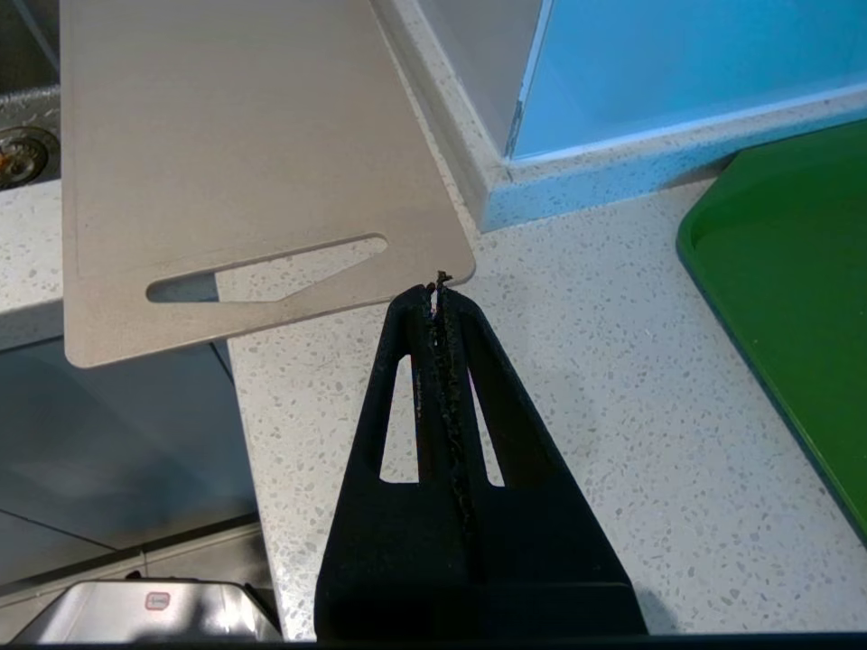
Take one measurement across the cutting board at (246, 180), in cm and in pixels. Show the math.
True size ≈ 25.4 cm
Edges: (62, 183), (439, 177)
Size in pixels = √((439 - 62)² + (183 - 177)²) = 377 px
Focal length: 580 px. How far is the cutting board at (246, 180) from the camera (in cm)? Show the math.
Distance = focal length × true size / size in pixels = 580 × 25.4 / 377 = 39.1 cm
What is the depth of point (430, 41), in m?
0.391
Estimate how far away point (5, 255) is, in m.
0.367
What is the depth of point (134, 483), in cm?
71.5
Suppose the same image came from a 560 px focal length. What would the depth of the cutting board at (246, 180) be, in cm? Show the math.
Distance = focal length × true size / size in pixels = 560 × 25.4 / 377 = 37.7 cm
